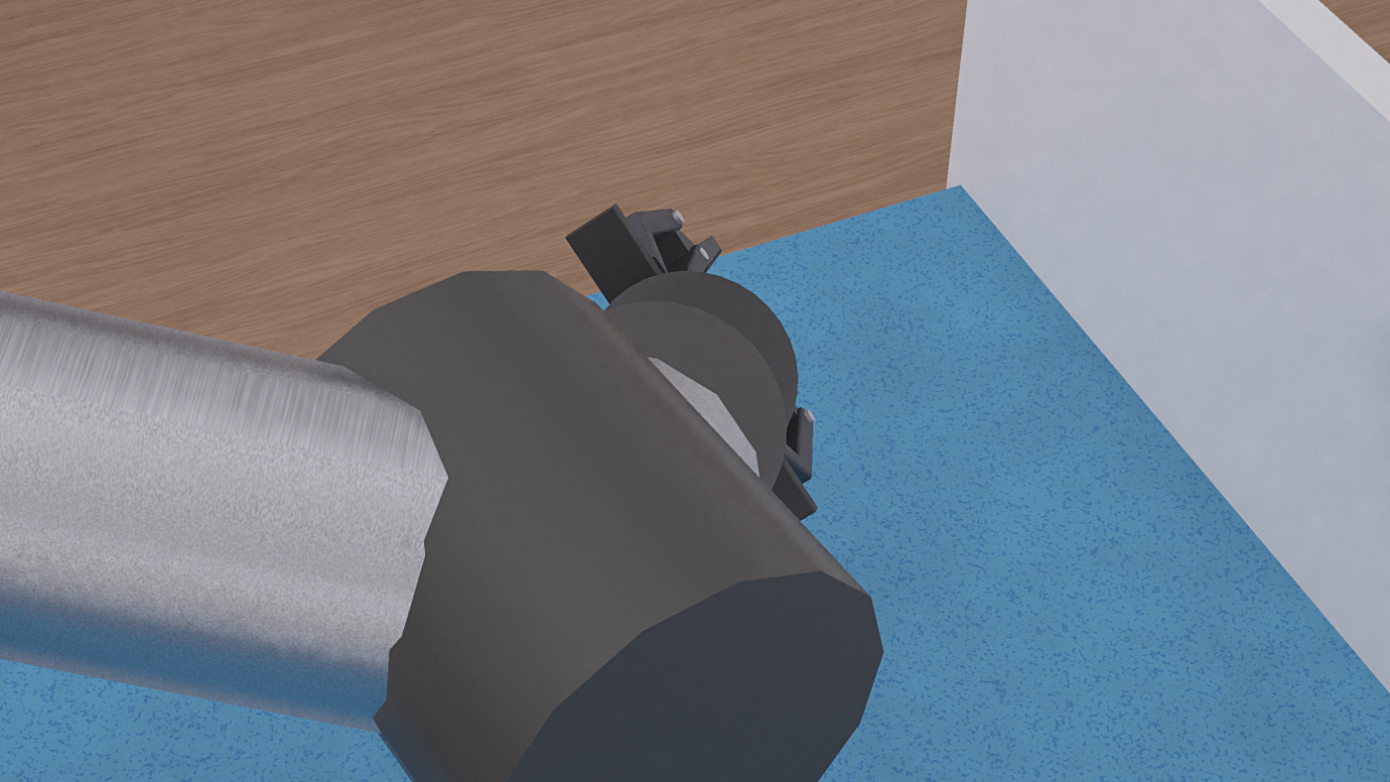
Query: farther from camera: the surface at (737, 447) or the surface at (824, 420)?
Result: the surface at (824, 420)
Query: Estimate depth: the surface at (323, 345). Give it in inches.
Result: roughly 84.8 in
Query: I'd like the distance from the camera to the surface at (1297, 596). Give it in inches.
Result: roughly 36.1 in
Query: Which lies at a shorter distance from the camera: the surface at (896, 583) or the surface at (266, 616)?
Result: the surface at (266, 616)
